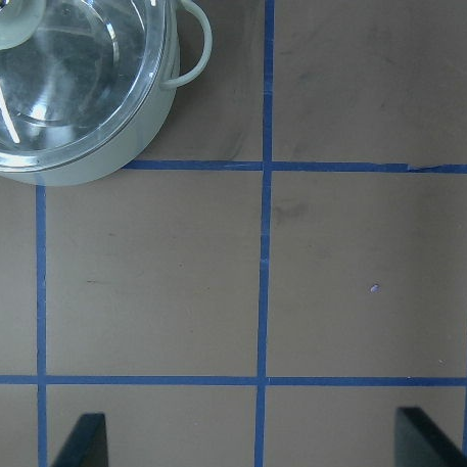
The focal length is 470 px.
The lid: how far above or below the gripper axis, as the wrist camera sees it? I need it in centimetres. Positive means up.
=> 17.5
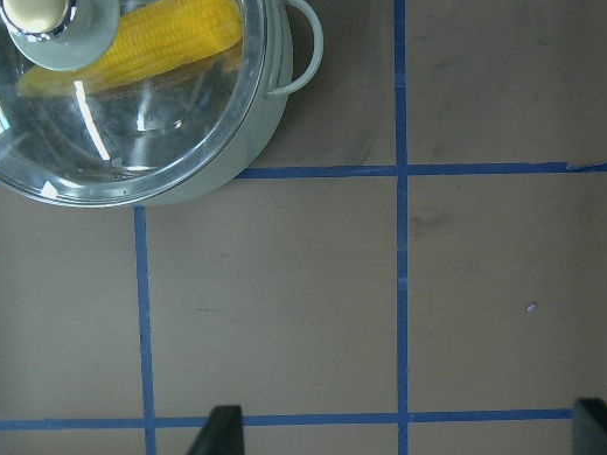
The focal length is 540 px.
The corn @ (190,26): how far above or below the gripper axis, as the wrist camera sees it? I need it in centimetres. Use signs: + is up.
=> 17.2
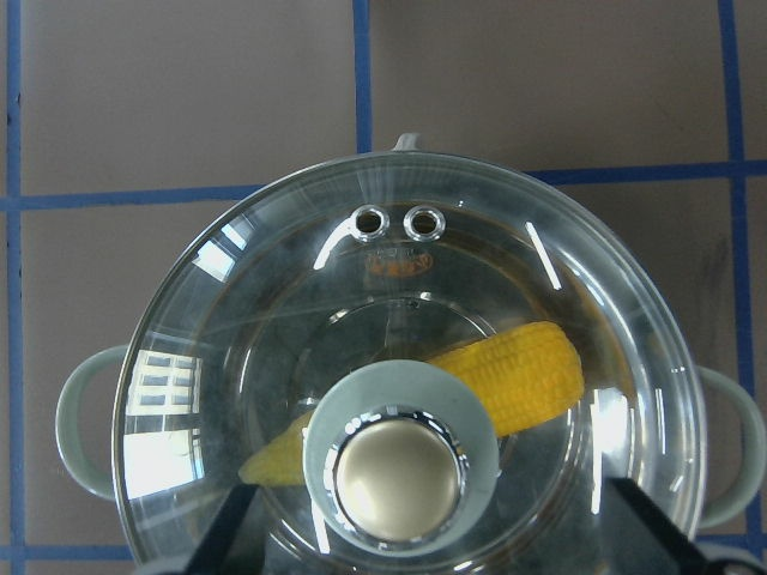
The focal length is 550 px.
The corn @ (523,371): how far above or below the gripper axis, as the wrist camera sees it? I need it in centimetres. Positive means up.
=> 0.9
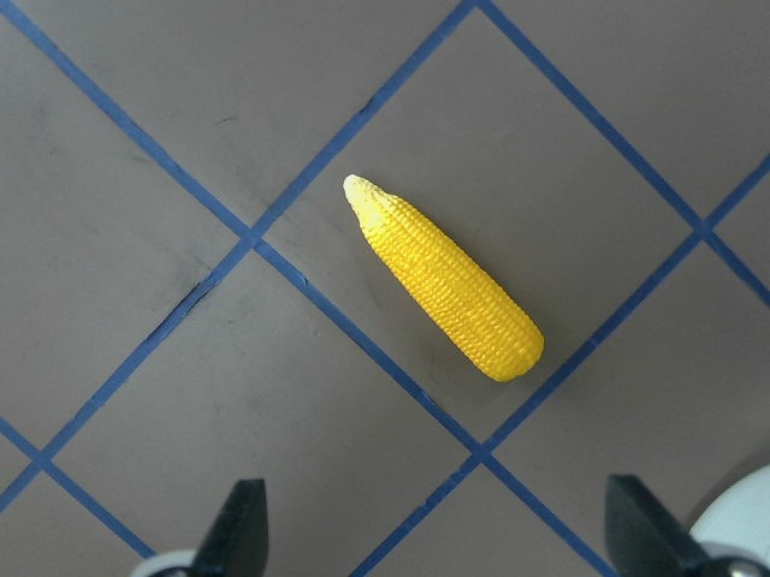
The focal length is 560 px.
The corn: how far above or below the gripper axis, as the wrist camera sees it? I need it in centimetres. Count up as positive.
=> 3.2
